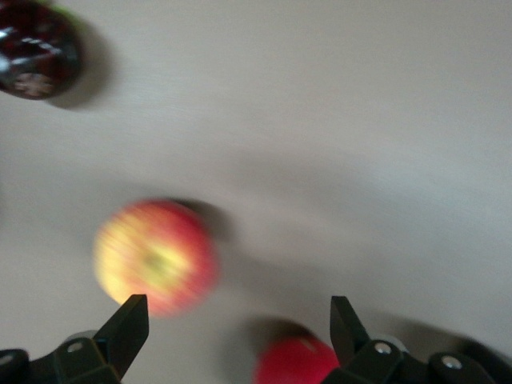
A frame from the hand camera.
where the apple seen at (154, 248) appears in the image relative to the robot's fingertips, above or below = above
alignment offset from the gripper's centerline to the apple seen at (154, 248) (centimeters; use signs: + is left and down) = [5.3, -2.8]
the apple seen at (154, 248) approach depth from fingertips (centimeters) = 2.4
